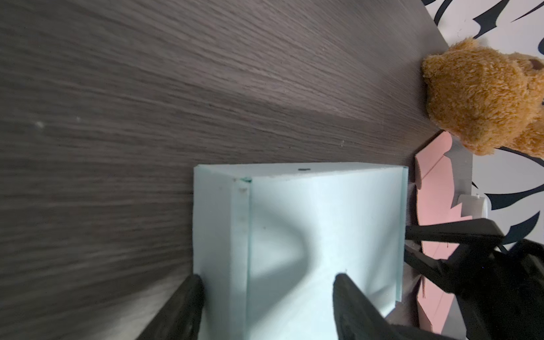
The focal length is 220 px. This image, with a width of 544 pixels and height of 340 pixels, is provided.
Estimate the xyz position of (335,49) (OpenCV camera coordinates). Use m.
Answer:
(0.052, -0.093, 0.182)

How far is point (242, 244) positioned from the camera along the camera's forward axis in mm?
78

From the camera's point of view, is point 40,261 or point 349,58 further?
point 349,58

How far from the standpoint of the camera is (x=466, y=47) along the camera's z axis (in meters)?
0.359

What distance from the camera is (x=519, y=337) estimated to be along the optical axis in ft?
0.479

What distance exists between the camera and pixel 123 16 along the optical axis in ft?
0.284

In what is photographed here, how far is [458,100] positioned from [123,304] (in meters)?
0.381

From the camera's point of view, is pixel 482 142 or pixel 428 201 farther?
pixel 428 201

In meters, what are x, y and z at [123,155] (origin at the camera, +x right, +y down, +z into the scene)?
(-0.061, -0.006, 0.089)

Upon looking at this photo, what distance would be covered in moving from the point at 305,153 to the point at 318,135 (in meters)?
0.019

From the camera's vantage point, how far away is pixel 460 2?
37.0 cm

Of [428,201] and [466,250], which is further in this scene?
[428,201]

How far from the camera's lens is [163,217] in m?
0.101

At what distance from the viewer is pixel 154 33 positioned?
0.309ft

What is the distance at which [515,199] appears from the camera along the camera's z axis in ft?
1.958

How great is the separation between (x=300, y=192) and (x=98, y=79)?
0.090 m

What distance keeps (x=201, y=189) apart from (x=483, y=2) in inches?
21.43

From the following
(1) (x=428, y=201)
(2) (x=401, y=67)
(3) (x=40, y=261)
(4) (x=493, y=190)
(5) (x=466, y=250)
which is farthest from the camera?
(4) (x=493, y=190)

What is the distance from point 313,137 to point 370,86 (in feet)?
0.334

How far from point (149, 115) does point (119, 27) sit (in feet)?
0.109

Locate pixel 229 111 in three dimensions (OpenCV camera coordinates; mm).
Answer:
(-23, -31, 121)

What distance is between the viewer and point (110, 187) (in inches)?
3.44

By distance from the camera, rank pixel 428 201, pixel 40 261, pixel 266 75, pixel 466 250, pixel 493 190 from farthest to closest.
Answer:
pixel 493 190 → pixel 428 201 → pixel 466 250 → pixel 266 75 → pixel 40 261
